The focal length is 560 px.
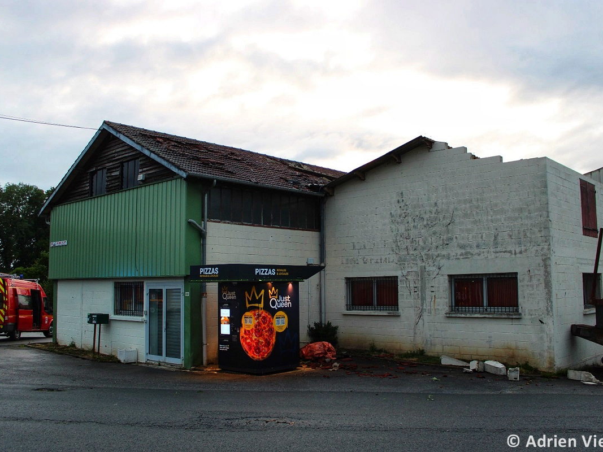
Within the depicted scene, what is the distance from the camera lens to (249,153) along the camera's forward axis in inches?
834

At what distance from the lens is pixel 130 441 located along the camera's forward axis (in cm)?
718

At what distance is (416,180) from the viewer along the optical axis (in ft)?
51.8

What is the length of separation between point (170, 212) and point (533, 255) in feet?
30.2

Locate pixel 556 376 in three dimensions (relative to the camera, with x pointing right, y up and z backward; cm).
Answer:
(579, -342, -1262)

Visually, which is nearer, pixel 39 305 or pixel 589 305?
pixel 589 305

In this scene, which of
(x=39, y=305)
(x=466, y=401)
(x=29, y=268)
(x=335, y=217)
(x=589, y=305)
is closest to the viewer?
(x=466, y=401)

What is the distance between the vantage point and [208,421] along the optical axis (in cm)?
830

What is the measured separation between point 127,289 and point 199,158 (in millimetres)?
4419

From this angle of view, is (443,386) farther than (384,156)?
No

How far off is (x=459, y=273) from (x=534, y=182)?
2992 millimetres

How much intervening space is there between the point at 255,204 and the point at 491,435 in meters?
10.4

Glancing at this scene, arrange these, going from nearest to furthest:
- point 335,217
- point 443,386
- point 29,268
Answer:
point 443,386
point 335,217
point 29,268

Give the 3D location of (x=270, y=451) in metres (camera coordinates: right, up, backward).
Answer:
(-0.36, -2.65, -6.62)

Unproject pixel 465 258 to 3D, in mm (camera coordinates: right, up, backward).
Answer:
(4300, -850, -14589)

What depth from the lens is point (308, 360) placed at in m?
15.1

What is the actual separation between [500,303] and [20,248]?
56.0 meters

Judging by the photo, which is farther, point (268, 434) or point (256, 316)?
point (256, 316)

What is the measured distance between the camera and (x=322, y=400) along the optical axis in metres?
10.0

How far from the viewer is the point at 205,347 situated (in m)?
14.5

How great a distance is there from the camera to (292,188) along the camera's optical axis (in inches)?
668

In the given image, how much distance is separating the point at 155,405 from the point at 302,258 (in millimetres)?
8452

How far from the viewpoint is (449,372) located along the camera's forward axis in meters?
13.4
